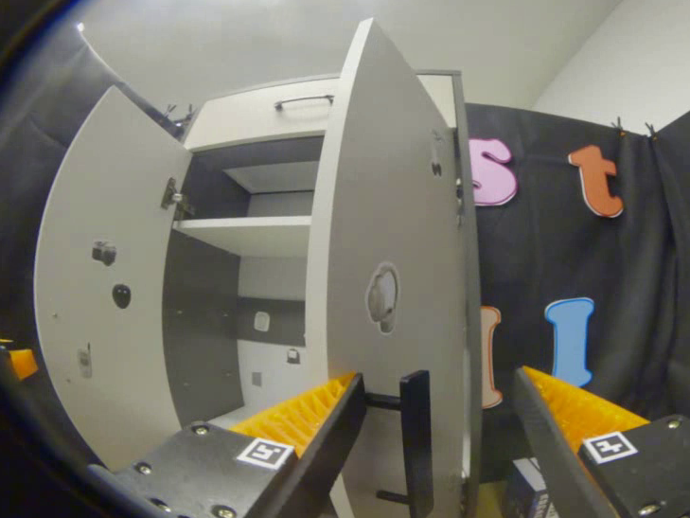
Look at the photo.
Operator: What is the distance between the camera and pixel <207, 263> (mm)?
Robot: 634 millimetres
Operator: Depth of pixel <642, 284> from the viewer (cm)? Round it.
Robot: 54 centimetres
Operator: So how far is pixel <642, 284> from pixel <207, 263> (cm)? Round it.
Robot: 114 centimetres
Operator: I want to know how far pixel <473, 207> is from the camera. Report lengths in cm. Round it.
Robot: 38 centimetres
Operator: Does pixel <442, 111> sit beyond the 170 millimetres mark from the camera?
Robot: yep
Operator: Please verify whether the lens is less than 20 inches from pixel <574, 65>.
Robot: nope
